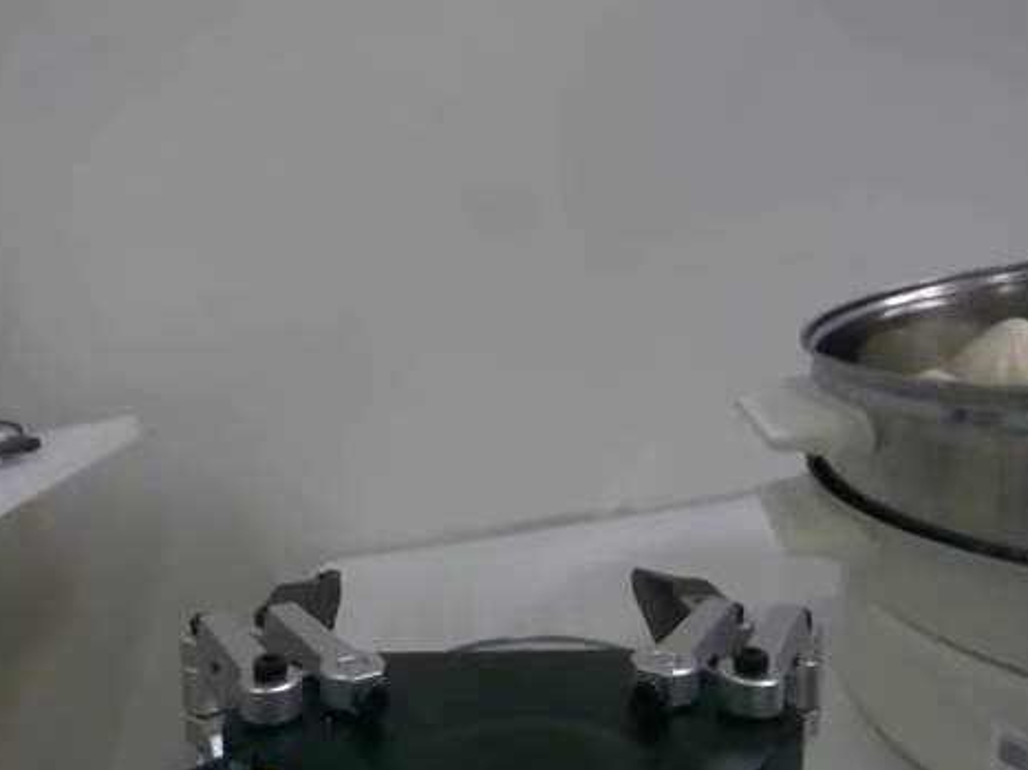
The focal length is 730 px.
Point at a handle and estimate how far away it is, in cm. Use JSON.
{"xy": [804, 422], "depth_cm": 35.2}
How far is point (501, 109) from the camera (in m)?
0.659
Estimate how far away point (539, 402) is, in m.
0.723
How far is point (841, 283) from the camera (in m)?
0.667
